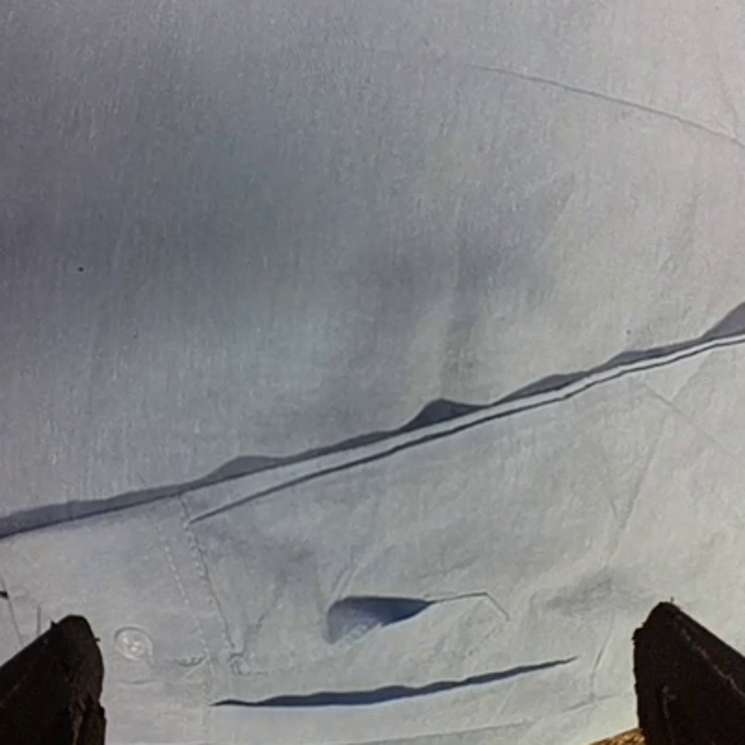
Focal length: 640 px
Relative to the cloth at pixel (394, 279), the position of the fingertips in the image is lower.
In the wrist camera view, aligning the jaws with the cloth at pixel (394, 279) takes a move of 1 centimeter right and 2 centimeters up.
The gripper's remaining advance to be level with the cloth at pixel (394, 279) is 12 centimeters.
